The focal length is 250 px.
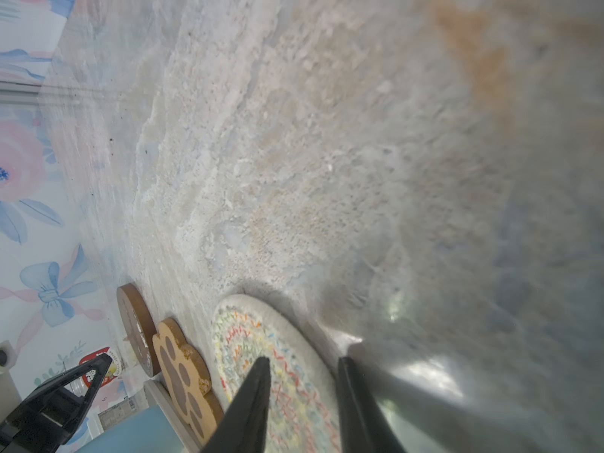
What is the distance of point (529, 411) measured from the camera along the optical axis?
0.191 feet

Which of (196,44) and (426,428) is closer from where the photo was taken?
(426,428)

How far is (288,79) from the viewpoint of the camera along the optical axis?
82 millimetres

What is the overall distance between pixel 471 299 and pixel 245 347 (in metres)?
0.10

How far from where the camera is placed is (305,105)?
8.0 centimetres

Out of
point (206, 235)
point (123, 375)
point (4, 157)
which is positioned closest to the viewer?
point (206, 235)

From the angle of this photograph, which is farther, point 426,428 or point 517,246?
point 426,428

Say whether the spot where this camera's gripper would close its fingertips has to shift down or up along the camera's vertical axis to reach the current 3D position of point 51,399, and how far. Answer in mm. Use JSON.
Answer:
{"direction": "down", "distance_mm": 147}

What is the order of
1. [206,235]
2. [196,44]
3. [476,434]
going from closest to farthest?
[476,434], [196,44], [206,235]

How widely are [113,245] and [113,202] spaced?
7.8 cm

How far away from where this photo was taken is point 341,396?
0.09 meters

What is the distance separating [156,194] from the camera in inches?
7.21

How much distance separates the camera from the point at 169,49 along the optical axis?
12.6 centimetres

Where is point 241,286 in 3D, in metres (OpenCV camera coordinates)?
(-0.032, 0.030, 0.134)

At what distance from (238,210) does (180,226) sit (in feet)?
0.23

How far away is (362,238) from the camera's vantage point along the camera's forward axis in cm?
7.8

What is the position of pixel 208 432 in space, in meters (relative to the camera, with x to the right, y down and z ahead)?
(-0.078, 0.160, 0.211)

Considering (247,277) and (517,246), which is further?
(247,277)

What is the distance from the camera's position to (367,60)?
6.4cm

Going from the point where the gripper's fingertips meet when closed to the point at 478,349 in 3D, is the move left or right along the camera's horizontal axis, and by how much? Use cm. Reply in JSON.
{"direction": "right", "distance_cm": 4.4}

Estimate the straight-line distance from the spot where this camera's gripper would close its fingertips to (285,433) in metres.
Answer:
0.06

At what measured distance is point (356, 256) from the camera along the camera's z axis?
0.08 metres

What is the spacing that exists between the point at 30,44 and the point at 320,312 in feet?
1.68

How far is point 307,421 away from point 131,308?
25.6cm

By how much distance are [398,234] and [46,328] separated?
2.673 feet

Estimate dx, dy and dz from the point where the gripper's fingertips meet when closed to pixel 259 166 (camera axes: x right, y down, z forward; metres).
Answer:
(-0.017, -0.073, 0.007)

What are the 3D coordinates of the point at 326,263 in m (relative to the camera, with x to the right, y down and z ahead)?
(0.008, 0.012, 0.090)
